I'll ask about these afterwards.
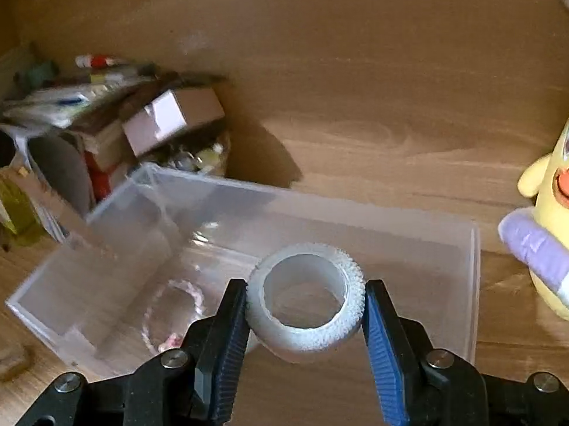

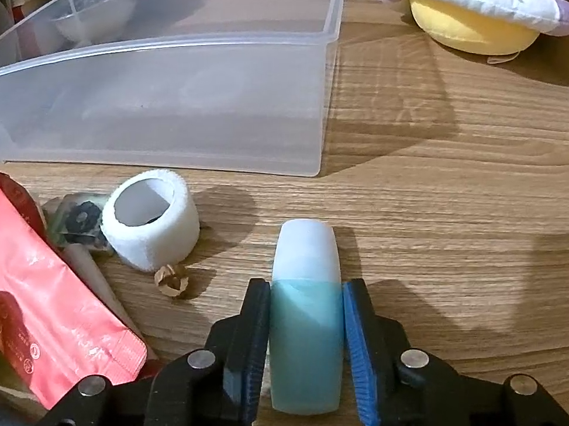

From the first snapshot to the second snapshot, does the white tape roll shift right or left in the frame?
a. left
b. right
a. left
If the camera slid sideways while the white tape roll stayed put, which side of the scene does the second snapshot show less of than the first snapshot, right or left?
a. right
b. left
b. left
